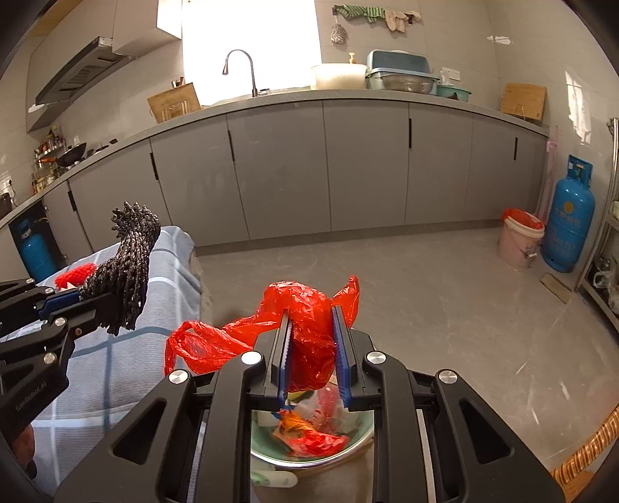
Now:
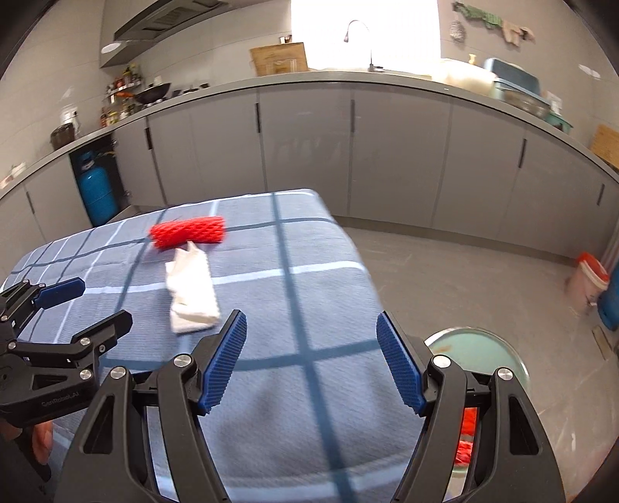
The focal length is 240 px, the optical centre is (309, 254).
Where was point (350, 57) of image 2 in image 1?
[236, 86]
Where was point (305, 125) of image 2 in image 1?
[193, 164]
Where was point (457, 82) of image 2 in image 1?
[326, 85]
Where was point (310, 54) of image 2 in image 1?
[201, 92]
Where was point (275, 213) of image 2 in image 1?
hidden
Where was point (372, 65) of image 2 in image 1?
[256, 89]
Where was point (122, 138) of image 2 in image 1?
[51, 203]
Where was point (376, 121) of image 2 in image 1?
[254, 144]
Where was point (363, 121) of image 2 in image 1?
[242, 147]
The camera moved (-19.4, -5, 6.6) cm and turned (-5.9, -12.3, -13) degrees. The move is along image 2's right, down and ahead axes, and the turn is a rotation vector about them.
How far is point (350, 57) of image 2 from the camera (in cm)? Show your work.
Match in image 1: (236, 86)
Lens distortion: too large to triangulate
Depth by eye ≈ 106.5 cm
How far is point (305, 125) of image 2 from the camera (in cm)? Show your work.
Match in image 1: (193, 164)
Lens distortion: too large to triangulate
Depth by eye ≈ 94.4 cm
